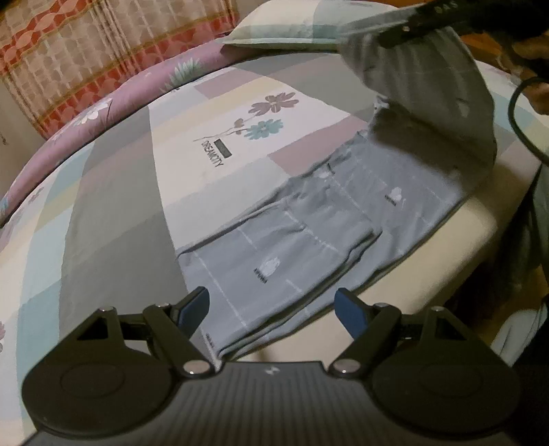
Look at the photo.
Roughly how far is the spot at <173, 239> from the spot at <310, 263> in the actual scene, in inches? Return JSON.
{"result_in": 7.0}
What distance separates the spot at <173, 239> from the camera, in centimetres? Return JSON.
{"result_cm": 30.8}
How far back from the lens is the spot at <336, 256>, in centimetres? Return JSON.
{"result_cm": 22.6}
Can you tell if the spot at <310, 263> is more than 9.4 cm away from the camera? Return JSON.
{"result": true}
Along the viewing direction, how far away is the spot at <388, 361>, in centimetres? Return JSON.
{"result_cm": 6.1}
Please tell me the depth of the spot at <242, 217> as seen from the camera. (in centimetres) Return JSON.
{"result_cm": 28.6}
